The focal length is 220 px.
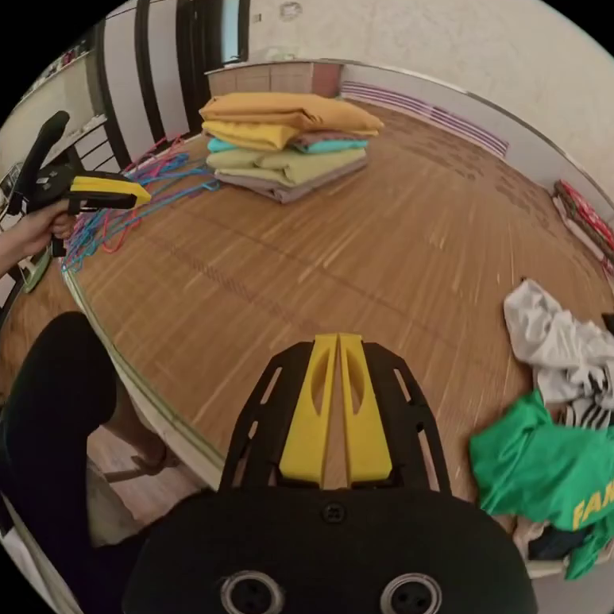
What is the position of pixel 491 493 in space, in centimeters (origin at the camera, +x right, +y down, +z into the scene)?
(20.2, 20.1, 13.2)

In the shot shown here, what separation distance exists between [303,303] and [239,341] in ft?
0.298

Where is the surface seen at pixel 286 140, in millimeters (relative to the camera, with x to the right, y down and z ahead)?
(-37, -258, 298)

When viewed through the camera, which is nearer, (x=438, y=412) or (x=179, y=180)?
(x=438, y=412)

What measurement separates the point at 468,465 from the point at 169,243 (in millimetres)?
552

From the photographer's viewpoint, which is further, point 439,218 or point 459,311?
point 439,218

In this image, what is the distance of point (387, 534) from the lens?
0.030 metres

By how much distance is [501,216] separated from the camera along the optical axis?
482mm

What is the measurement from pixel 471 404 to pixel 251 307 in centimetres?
30.7

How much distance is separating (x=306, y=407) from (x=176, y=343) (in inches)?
9.38

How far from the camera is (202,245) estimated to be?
34.4 cm

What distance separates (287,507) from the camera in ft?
0.130

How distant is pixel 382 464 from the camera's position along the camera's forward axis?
5.3 cm

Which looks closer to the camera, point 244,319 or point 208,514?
point 208,514

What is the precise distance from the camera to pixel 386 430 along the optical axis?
0.204ft

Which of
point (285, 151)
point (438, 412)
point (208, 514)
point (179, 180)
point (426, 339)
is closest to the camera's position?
point (208, 514)

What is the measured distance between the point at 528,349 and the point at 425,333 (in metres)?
0.183

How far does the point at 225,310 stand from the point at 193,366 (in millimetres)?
79

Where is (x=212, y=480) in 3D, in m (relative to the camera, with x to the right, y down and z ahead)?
(-0.098, 0.164, 0.167)

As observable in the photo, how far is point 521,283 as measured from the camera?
1.102 ft

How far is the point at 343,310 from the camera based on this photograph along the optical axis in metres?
0.280

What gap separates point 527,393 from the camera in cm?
21.6

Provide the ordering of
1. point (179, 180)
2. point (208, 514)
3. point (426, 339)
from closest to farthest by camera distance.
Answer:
point (208, 514) → point (426, 339) → point (179, 180)
